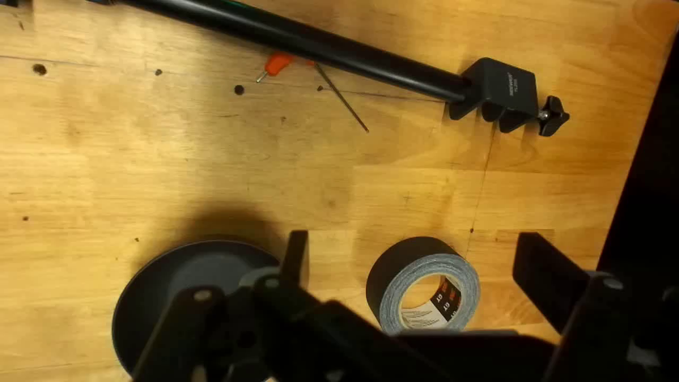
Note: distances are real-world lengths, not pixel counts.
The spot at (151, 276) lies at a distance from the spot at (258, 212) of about 11.6cm.
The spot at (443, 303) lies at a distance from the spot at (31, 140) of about 46.2cm.
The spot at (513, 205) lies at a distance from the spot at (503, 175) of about 4.6cm.
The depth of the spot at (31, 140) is 33.4cm.
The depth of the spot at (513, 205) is 49.6cm.
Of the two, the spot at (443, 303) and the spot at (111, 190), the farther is the spot at (443, 303).
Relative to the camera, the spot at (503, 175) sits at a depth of 47.7cm.
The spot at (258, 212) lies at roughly 40.8cm from the camera.
